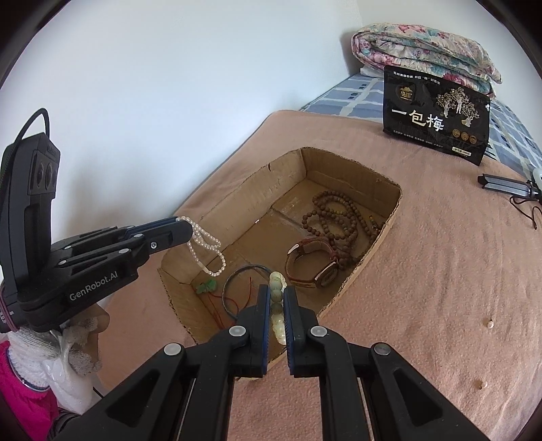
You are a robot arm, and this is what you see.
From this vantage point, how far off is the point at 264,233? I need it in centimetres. About 28.3 centimetres
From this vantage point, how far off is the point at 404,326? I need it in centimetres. About 16.8 centimetres
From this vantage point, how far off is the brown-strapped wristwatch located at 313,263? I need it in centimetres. About 23.5 centimetres
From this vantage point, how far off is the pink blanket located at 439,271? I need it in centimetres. About 18.5 centimetres
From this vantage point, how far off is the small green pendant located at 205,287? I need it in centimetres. About 25.2 centimetres
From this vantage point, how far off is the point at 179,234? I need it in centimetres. About 15.1 centimetres
